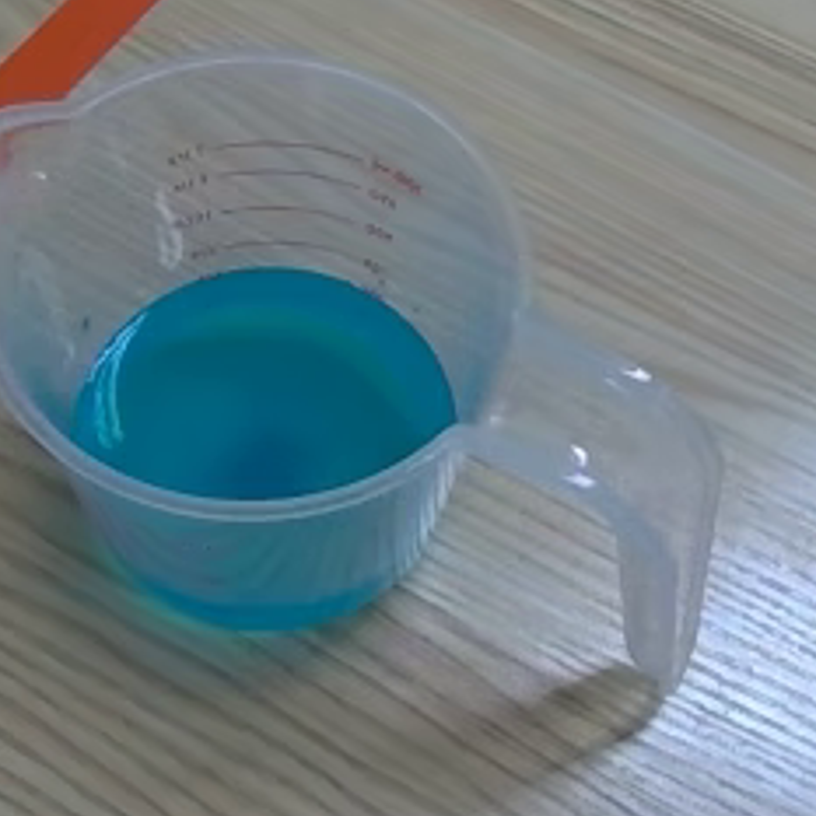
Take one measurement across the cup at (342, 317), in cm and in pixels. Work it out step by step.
Physical size ~ 10.4 cm
Opposite edges: (297, 624), (377, 83)
Apparent size = sqrt((377 - 297)**2 + (624 - 83)**2) = 547 px
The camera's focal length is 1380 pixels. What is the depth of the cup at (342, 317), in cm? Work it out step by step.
Depth = focal length * physical size / apparent size = 1380 * 10.4 / 547 = 26.2 cm
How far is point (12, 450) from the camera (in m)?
0.299
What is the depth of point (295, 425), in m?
0.279
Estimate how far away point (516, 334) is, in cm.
22.5
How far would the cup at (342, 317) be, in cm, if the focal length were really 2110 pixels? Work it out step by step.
Depth = focal length * physical size / apparent size = 2110 * 10.4 / 547 = 40.1 cm
